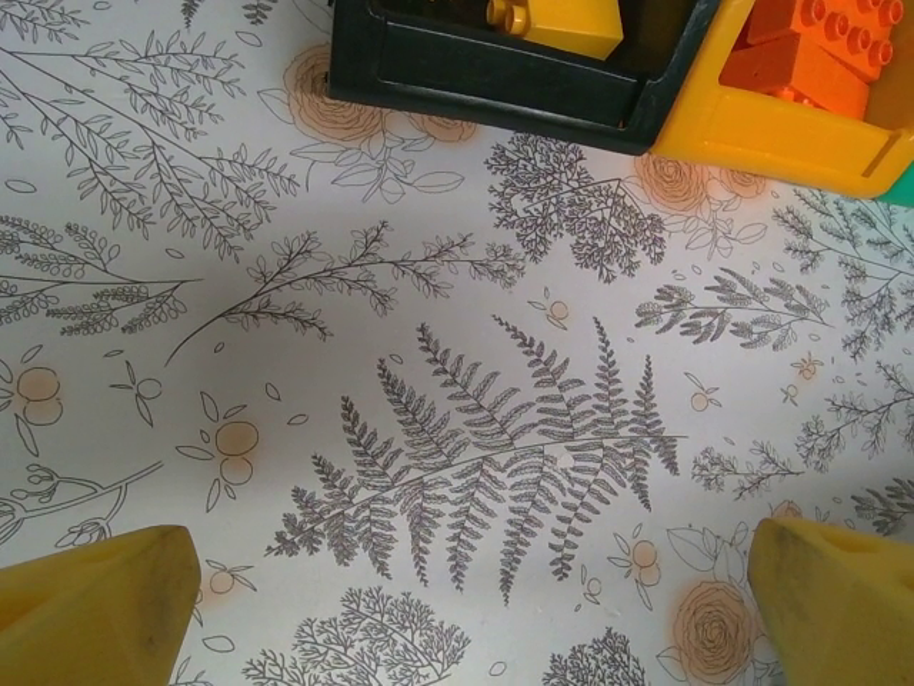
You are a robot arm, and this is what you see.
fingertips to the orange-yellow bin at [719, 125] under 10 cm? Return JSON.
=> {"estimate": false}
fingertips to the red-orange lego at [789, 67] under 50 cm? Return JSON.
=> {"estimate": true}
